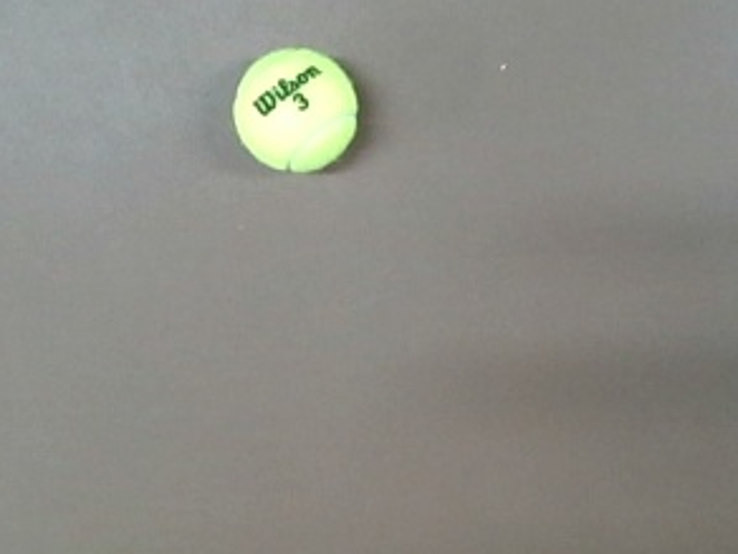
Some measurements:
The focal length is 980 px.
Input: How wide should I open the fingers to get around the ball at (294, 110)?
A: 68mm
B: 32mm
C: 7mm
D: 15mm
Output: A
